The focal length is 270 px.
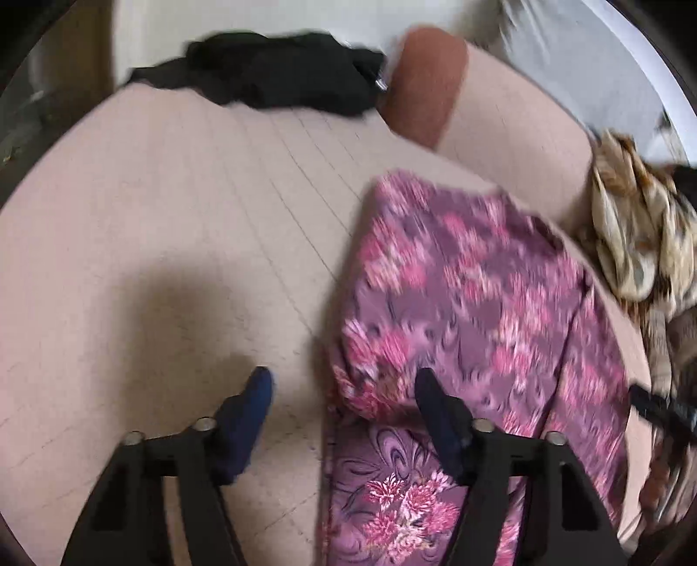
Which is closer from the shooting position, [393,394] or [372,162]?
[393,394]

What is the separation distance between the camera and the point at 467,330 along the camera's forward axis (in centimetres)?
18.2

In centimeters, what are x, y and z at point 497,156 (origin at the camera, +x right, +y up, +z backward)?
(24.5, 23.7, -34.6)

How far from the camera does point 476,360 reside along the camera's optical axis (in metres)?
0.17

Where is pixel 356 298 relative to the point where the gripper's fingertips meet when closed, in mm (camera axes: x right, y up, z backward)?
(5, 35, -33)

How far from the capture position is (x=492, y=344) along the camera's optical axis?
184mm

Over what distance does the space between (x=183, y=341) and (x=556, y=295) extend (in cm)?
33.8

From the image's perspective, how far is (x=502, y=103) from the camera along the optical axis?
0.956 feet

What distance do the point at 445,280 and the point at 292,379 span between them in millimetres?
131

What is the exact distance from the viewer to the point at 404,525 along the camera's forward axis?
0.367ft

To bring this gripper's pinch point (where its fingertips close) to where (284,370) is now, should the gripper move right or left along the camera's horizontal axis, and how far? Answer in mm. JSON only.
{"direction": "left", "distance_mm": 37}

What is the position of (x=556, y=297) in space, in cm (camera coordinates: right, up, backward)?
(22.5, 0.2, -22.6)

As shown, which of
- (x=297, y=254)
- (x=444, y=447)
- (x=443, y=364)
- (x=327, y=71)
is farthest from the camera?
(x=327, y=71)

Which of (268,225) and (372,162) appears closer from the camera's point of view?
(268,225)

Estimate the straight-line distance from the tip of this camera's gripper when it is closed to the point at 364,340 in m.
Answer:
0.02

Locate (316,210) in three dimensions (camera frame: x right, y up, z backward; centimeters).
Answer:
(-2.8, 7.6, -22.1)

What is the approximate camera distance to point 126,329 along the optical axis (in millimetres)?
127

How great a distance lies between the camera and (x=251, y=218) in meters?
0.20

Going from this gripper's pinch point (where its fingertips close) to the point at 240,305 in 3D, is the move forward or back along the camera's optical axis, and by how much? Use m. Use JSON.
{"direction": "forward", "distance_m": 0.030}

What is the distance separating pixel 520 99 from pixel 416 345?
0.47 m

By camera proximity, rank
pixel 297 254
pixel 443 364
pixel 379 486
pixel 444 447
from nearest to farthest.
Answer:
pixel 444 447 < pixel 379 486 < pixel 443 364 < pixel 297 254

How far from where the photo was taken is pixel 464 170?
37.7 centimetres

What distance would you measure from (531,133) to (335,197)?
1.238ft

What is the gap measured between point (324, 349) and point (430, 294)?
84 millimetres

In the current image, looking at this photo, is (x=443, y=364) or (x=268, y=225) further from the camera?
(x=268, y=225)

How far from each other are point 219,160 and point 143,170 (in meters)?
0.09

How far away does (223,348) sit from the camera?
144 mm
